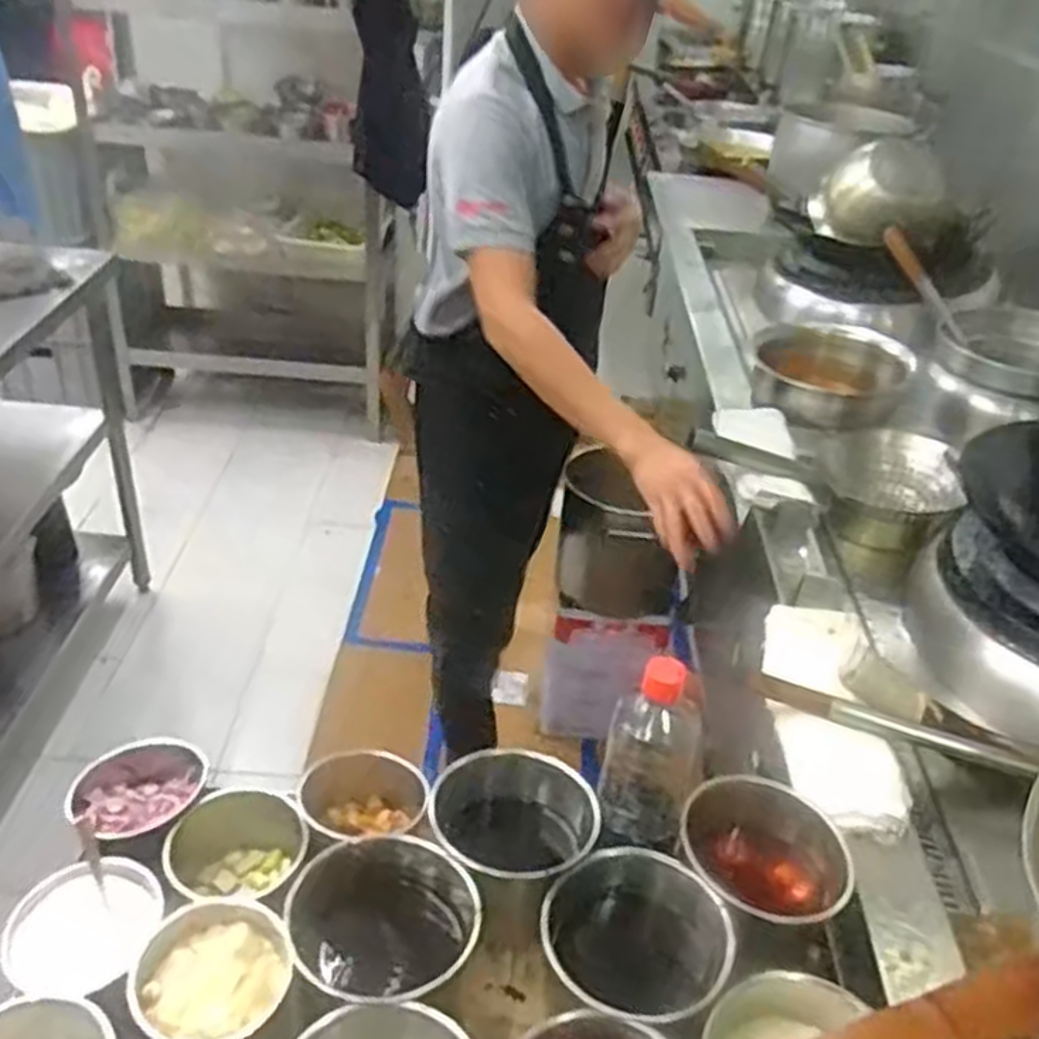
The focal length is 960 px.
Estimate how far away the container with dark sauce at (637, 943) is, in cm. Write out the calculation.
Opposite edges: (539, 942), (736, 942)
Physical size ≈ 16.1 cm
Apparent size = 736 - 539 = 197 px
Depth = focal length · physical size / apparent size = 960 · 16.1 / 197 = 78.5 cm
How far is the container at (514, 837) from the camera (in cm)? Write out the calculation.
Opposite edges: (514, 749), (514, 950)
Physical size ≈ 18.4 cm
Apparent size = 950 - 749 = 201 px
Depth = focal length · physical size / apparent size = 960 · 18.4 / 201 = 87.9 cm
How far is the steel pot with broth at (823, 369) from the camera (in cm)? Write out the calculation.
Opposite edges: (751, 370), (912, 384)
Physical size ≈ 27.1 cm
Apparent size = √((912 - 751)² + (384 - 370)²) = 162 px
Depth = focal length · physical size / apparent size = 960 · 27.1 / 162 = 160.6 cm
